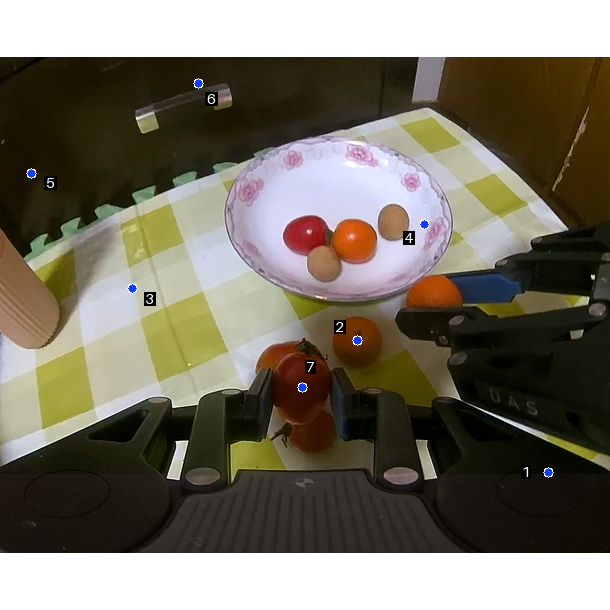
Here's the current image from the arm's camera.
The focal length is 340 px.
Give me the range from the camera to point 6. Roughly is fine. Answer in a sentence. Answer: It's 0.25 meters away.
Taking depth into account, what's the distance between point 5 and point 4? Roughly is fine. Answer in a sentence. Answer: My estimate is 0.38 meters.
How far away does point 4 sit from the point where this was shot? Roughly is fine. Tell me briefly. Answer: About 0.27 meters.
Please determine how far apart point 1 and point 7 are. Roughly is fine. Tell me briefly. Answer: Straight line: 0.10 meters.
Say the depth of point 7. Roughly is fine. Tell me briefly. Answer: Roughly 0.14 meters from the viewpoint.
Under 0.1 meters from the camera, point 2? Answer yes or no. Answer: No.
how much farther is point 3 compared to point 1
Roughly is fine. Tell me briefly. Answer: Around 0.20 meters, I think.
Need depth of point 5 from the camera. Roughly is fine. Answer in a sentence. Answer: Point 5 sits about 0.23 meters away.
